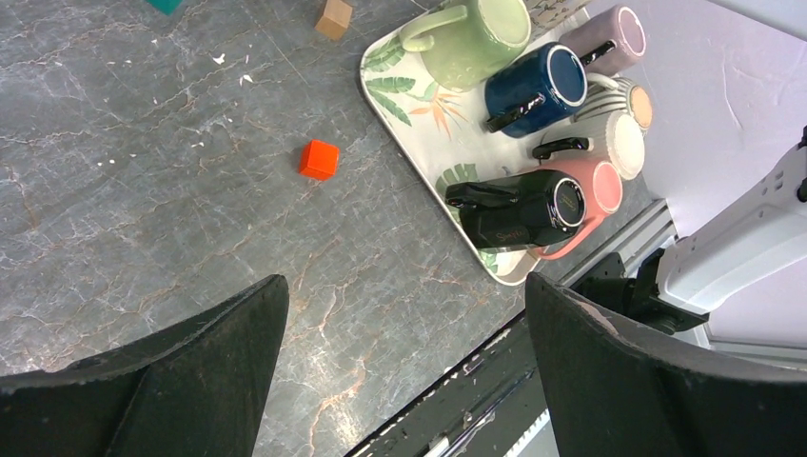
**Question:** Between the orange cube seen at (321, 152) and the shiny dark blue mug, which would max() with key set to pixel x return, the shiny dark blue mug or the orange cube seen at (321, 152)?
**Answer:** the shiny dark blue mug

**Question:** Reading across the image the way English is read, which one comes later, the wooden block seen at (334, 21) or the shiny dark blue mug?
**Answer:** the shiny dark blue mug

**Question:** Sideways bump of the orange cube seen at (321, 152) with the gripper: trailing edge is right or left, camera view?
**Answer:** right

